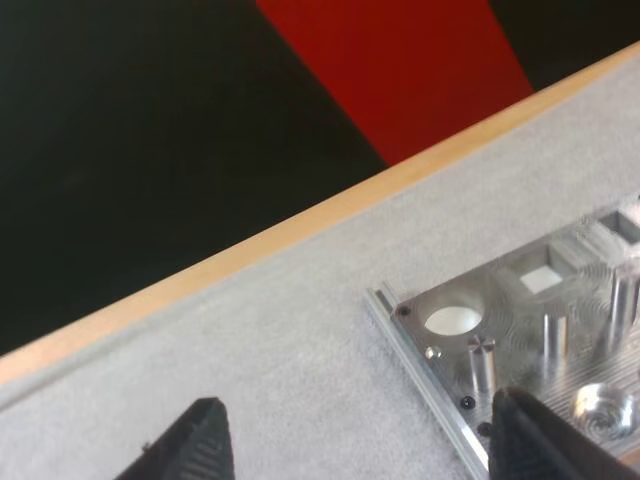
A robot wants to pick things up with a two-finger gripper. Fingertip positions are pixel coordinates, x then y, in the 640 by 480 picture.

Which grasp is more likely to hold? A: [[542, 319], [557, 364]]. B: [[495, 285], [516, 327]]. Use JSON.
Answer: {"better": "A", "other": "misses"}

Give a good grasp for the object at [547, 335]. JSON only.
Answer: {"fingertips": [[521, 331], [591, 351]]}

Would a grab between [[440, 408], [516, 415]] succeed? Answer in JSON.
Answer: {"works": false, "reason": "misses"}

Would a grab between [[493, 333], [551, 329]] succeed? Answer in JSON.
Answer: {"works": false, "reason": "misses"}

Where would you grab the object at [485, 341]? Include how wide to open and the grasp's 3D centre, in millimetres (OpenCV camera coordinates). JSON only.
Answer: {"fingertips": [[454, 372], [513, 368]], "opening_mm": 38, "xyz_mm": [100, 79, 406]}

